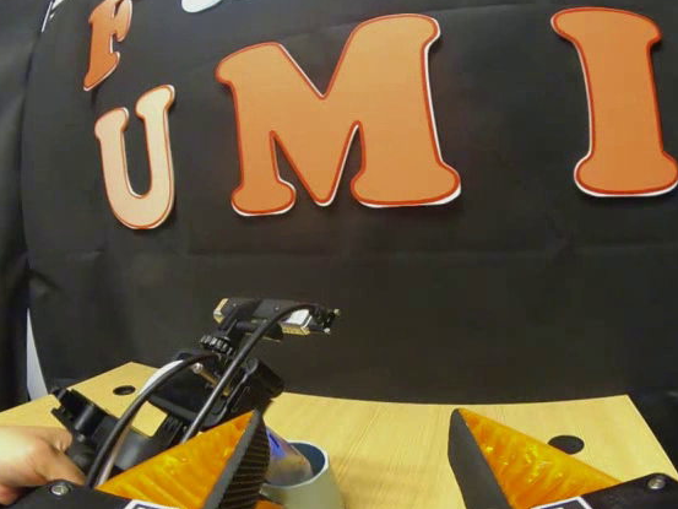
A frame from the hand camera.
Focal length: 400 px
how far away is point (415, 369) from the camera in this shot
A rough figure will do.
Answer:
0.62 meters
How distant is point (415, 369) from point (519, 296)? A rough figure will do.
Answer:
0.23 meters
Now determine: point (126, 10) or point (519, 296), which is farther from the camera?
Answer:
point (126, 10)
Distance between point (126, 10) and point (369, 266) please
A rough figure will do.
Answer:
0.96 meters
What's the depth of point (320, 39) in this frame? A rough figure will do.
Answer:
0.53 meters
